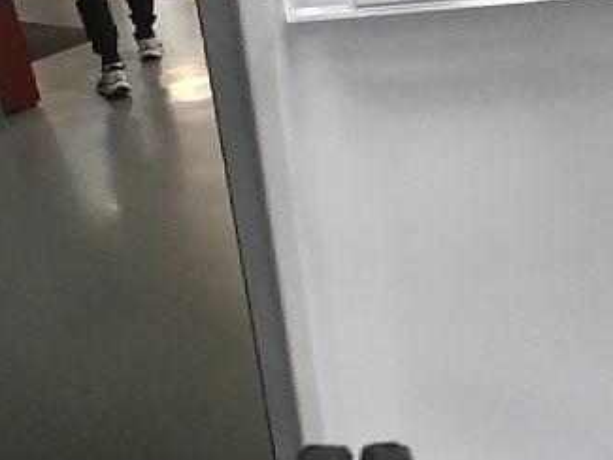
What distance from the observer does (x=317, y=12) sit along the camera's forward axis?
0.341 metres

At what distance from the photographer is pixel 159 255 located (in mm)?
2512

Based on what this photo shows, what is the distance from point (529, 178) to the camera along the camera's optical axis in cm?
44.1

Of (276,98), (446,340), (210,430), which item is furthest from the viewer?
(210,430)

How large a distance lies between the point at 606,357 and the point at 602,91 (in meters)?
0.149

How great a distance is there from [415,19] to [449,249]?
0.117 meters

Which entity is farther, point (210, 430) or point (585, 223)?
point (210, 430)

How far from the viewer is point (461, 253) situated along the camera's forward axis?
1.510 ft

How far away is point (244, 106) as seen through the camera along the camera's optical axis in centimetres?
42.0

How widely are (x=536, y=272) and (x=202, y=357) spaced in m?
1.627

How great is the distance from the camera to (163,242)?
2.577m

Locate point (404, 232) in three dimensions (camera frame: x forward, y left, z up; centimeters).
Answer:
(45.6, -4.8, -0.2)

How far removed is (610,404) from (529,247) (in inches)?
4.36

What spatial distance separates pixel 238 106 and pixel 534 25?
0.135 meters

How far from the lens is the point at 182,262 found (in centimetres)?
244.8

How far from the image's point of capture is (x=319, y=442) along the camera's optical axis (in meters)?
0.470

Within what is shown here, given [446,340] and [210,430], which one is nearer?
[446,340]

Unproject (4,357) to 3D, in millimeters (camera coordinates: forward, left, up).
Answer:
(2153, 687, -293)

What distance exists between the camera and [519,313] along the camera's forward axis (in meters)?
0.475

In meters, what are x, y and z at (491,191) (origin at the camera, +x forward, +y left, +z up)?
(0.445, -0.089, 0.019)

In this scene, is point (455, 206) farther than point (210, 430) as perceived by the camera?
No

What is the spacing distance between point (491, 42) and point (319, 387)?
18.4 cm

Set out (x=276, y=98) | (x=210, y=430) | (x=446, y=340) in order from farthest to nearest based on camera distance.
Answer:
(x=210, y=430)
(x=446, y=340)
(x=276, y=98)
